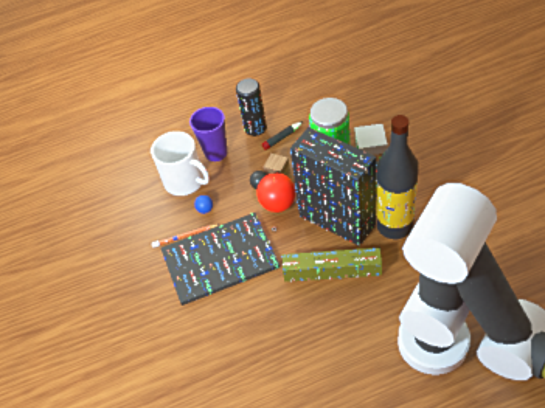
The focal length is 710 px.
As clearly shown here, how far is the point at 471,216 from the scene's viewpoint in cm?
97.0

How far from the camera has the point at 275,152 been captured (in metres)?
1.615

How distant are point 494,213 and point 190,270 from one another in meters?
0.660

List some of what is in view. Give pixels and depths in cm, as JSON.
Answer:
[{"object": "book", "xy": [219, 258], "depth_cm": 144.2}, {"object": "can", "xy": [252, 107], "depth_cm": 157.8}, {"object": "cup", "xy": [211, 138], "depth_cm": 154.9}, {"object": "box", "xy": [333, 264], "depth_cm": 136.3}]

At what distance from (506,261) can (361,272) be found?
28.7cm

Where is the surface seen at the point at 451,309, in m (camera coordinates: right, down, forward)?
(0.285, 0.168, 1.111)

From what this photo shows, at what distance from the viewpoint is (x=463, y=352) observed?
4.034 feet

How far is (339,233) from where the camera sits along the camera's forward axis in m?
1.447

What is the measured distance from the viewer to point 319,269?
4.480ft

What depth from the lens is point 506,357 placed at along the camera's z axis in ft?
3.820

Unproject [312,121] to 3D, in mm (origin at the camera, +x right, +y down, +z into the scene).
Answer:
(85, -172, 1507)

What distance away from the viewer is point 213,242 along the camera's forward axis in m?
1.467

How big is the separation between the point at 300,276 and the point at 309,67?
614 mm

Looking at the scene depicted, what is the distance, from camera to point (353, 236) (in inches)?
55.94

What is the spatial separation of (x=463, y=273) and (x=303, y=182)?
487 mm
